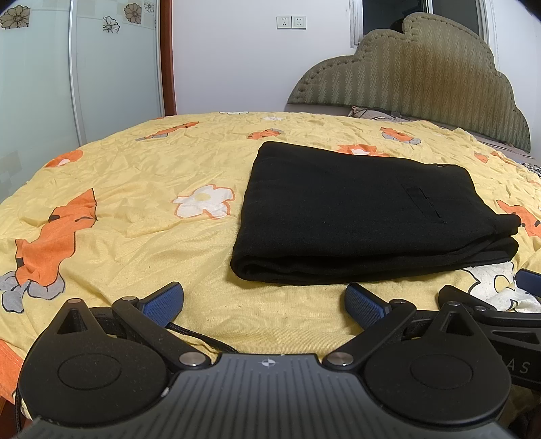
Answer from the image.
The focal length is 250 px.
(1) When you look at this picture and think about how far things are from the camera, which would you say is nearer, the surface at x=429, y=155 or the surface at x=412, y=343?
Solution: surface at x=412, y=343
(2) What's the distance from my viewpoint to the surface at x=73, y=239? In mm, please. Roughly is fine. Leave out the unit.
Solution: 167
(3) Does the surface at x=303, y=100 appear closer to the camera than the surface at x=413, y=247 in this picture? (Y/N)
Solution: N
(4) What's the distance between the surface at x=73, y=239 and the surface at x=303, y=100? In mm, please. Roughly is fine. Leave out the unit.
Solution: 1448
